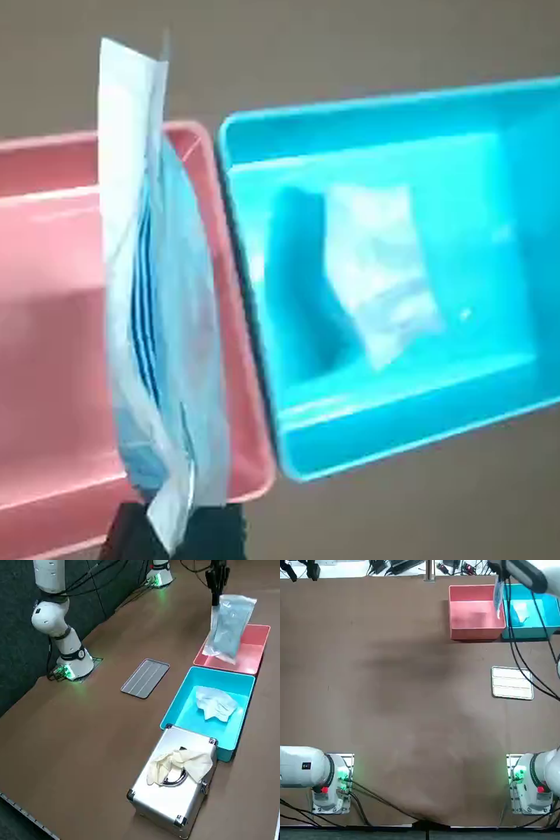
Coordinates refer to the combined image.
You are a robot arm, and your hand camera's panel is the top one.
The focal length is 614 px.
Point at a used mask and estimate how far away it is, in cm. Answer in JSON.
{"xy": [372, 267], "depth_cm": 49.2}
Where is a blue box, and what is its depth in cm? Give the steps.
Position in the image: (435, 418)
Edge pixels: (407, 95), (466, 431)
Size in pixels = √((466 - 407)² + (431 - 95)²) = 341 px
True size ≈ 24.1 cm
Distance = focal length · true size / size in pixels = 614 · 24.1 / 341 = 43.4 cm
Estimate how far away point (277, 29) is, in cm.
49.5
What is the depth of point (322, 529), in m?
0.52
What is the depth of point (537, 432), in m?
0.58
